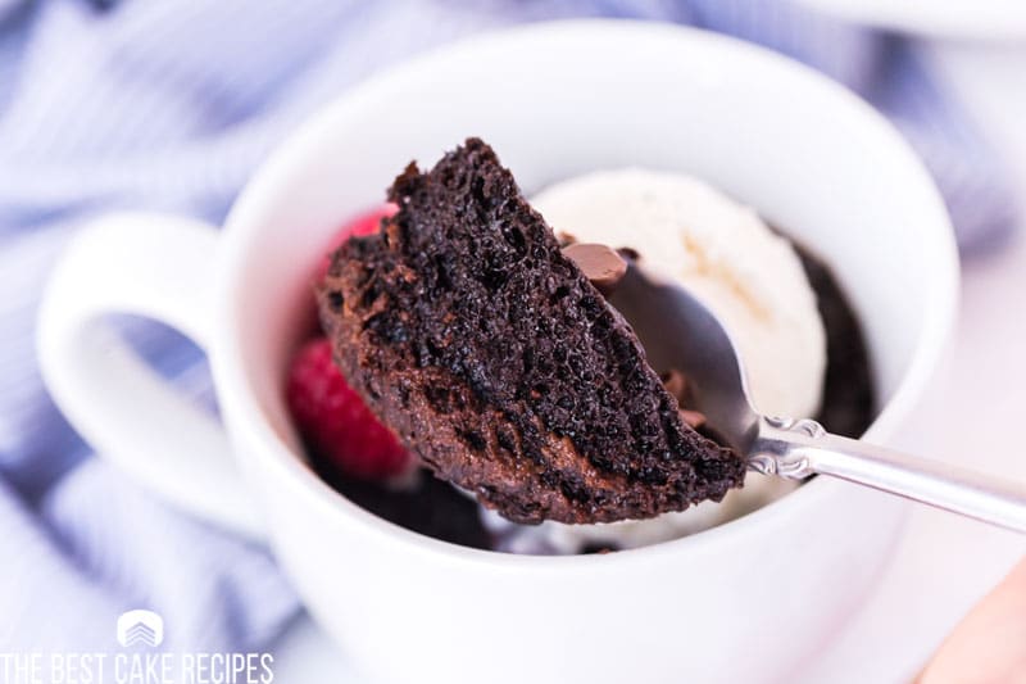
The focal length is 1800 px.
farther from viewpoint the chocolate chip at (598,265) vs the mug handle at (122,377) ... The mug handle
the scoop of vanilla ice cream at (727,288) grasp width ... 4.8 cm
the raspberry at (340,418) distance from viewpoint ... 24.4 cm
